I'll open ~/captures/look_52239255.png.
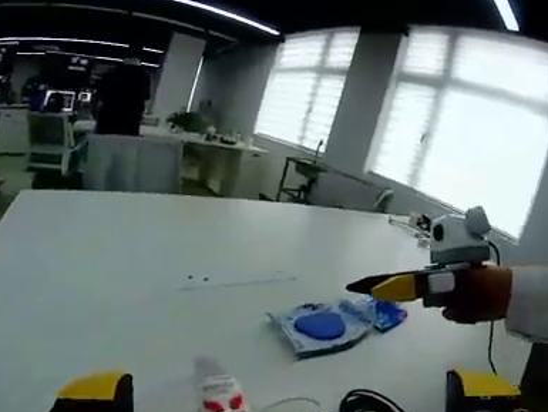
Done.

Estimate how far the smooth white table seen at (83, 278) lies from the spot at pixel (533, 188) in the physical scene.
About 269.6 cm.

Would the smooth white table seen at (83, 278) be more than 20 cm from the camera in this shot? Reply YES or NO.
YES.

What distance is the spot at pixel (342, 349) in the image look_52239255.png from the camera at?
About 48.0 cm.

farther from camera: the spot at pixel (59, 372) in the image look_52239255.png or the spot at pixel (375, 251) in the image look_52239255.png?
The spot at pixel (375, 251) in the image look_52239255.png.

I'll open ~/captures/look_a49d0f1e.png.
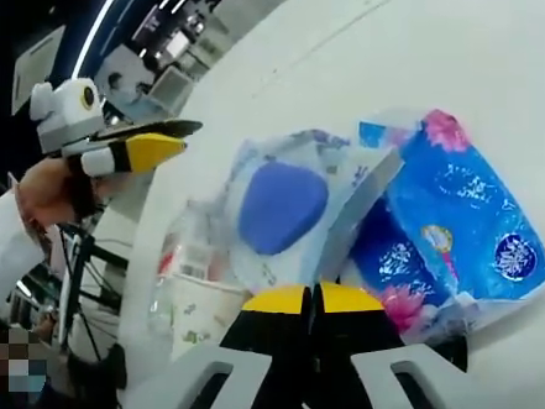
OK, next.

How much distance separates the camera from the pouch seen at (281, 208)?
About 19.4 cm.

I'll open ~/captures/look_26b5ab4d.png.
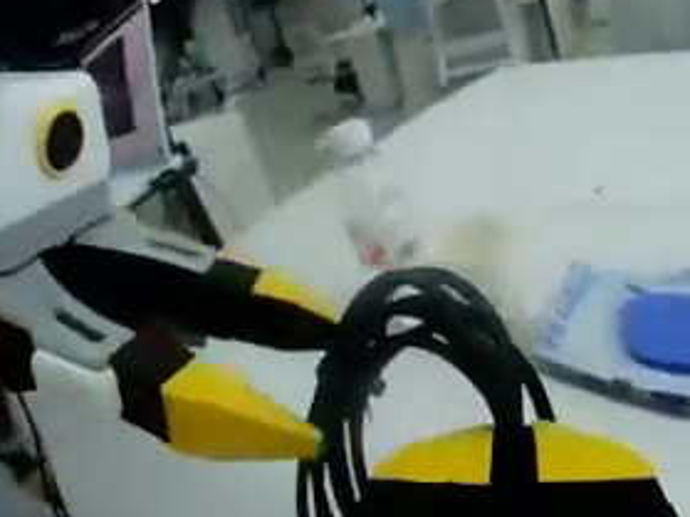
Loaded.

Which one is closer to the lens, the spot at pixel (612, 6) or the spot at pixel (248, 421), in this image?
The spot at pixel (248, 421).

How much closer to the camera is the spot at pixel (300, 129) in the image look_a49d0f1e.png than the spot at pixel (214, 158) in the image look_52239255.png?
396.4 cm.

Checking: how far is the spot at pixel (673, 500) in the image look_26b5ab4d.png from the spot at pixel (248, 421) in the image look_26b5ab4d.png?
About 21.9 cm.

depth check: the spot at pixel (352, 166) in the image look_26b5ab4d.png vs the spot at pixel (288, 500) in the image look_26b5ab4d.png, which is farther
The spot at pixel (352, 166) in the image look_26b5ab4d.png.

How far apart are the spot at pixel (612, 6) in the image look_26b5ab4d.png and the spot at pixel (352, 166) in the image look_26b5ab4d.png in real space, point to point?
About 104.7 cm.

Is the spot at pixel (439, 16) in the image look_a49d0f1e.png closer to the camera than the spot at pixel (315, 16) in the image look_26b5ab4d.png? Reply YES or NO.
YES.

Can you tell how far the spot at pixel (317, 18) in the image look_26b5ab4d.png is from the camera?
About 496.7 cm.

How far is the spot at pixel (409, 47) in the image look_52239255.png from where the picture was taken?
About 269.3 cm.

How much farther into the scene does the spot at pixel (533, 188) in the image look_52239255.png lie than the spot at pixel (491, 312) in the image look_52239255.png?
About 141.2 cm.

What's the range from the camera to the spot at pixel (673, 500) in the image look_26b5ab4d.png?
About 21.4 cm.

